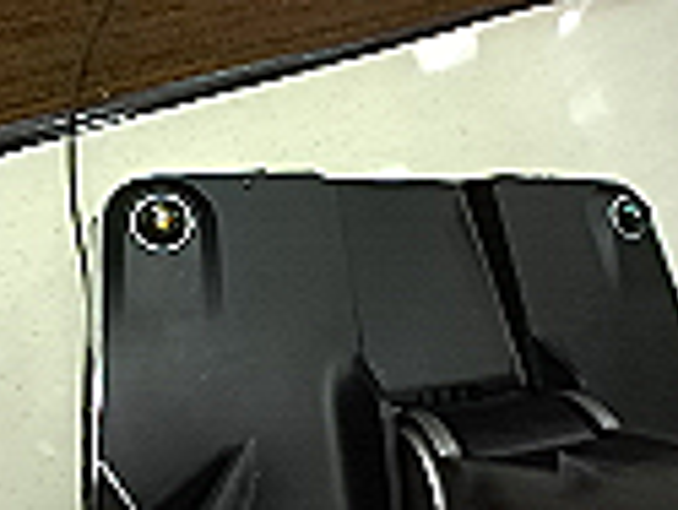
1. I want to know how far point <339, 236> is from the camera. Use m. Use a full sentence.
Point <339, 236> has a depth from the camera of 0.479 m.
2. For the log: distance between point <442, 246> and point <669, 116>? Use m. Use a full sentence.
A straight line from point <442, 246> to point <669, 116> would be 0.870 m long.
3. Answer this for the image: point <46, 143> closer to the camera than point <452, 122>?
Yes.
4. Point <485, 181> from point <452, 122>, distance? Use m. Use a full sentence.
The segment joining point <485, 181> and point <452, 122> has a length of 0.361 m.
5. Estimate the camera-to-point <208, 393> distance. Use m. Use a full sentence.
From the lens, point <208, 393> is about 0.400 m away.
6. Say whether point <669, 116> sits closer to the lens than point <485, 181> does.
No.
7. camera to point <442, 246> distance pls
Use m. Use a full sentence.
The distance from the camera to point <442, 246> is 0.572 m.
